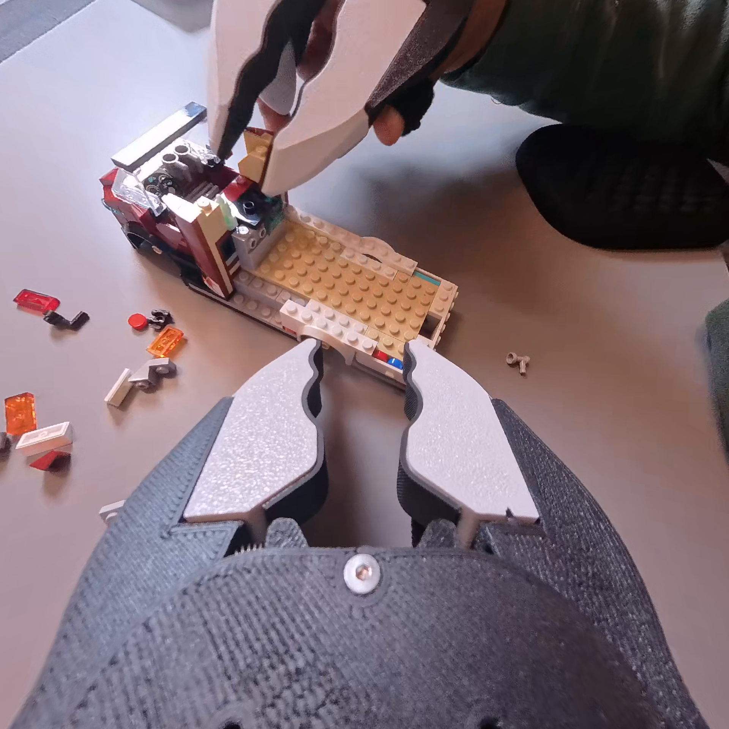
camera distance: the spot at pixel (x=232, y=239) less than the spot at pixel (x=209, y=505)?
Options: Yes | No
=> No
Okay, the spot at pixel (x=568, y=354) versus the spot at pixel (x=71, y=77): which one's closer to the camera?
Options: the spot at pixel (x=568, y=354) | the spot at pixel (x=71, y=77)
=> the spot at pixel (x=568, y=354)
Of the spot at pixel (x=476, y=379) and the spot at pixel (x=215, y=70), which sits deeper in the scene?
Options: the spot at pixel (x=476, y=379) | the spot at pixel (x=215, y=70)
=> the spot at pixel (x=476, y=379)
What's the depth of the spot at pixel (x=105, y=352) in this frame?
Options: 30.0 cm | 14.7 cm
=> 14.7 cm
How long would a straight line from the spot at pixel (x=215, y=70) to the spot at pixel (x=105, y=352) be?
Options: 6.0 cm | 28.8 cm | 62.8 cm | 13.2 cm
=> 13.2 cm
Judging from the image, how far is the spot at pixel (x=232, y=239) from the spot at pixel (x=71, y=77)?
Options: 45.0 cm | 22.9 cm | 88.5 cm
=> 22.9 cm
